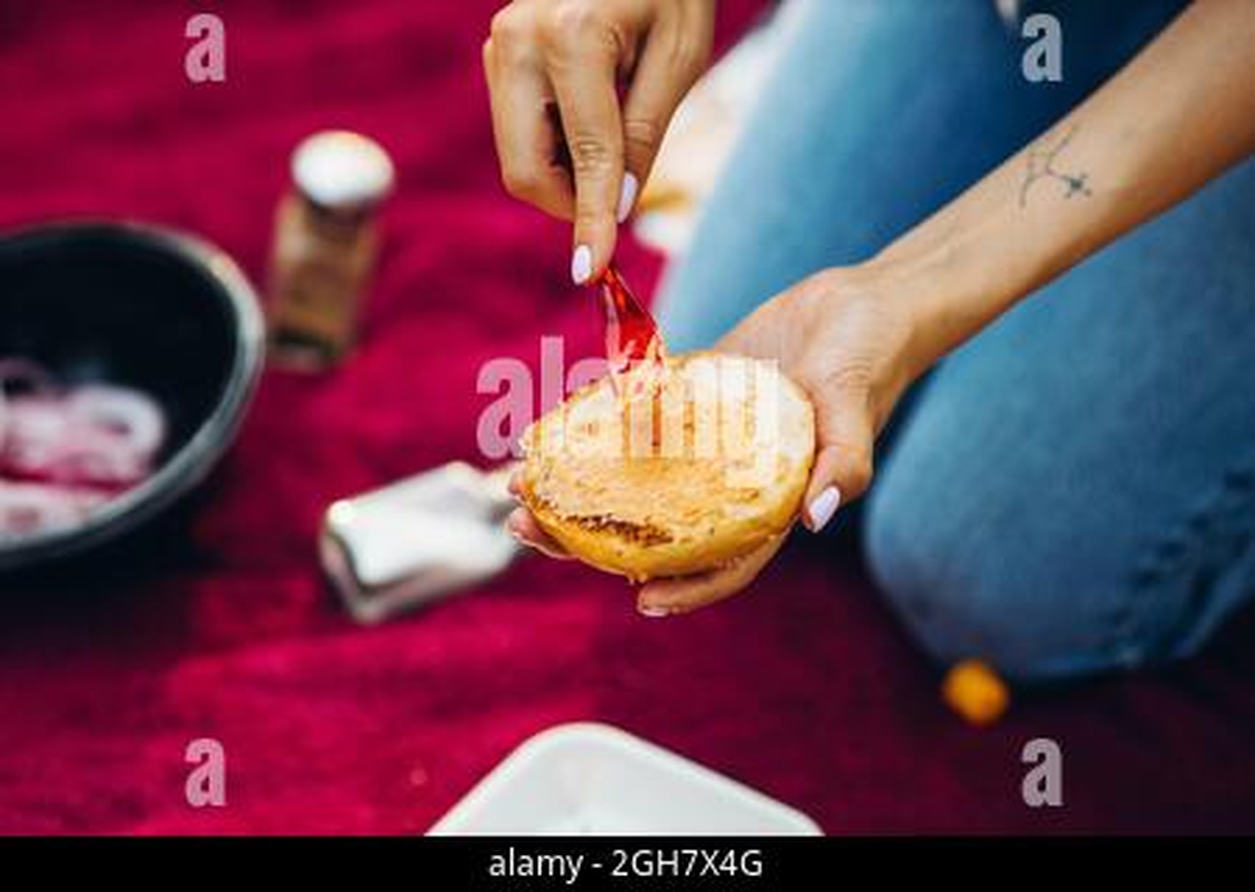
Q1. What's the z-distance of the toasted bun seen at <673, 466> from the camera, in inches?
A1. Around 26.1 in.

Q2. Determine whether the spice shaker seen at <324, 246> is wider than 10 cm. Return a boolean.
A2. False

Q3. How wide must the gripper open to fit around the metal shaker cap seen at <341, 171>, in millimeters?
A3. Around 44 mm.

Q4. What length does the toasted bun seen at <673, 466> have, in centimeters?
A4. Around 9.2 cm.

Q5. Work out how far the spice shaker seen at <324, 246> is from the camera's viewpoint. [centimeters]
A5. Around 93.3 cm.

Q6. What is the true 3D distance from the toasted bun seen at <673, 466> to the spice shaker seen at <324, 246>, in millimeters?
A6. Around 322 mm.

